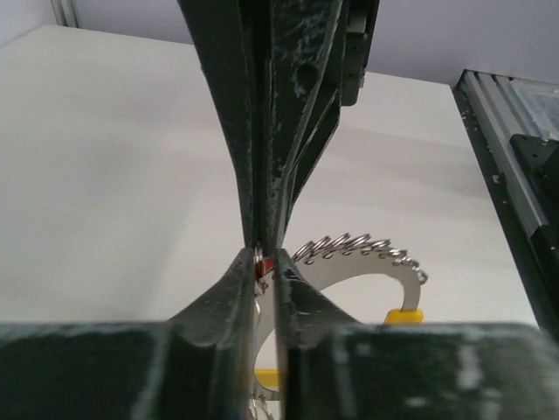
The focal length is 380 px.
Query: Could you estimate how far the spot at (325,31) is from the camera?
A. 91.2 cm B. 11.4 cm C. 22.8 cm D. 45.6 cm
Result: B
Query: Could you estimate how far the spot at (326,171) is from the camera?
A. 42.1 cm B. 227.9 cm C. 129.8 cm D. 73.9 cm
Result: A
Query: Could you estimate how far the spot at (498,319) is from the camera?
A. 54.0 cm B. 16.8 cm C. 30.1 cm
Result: C
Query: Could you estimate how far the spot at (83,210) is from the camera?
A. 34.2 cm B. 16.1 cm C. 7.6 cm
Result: A
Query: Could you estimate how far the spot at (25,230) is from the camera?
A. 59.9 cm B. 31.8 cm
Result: B
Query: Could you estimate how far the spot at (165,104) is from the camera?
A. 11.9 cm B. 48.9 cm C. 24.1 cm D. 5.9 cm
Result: B
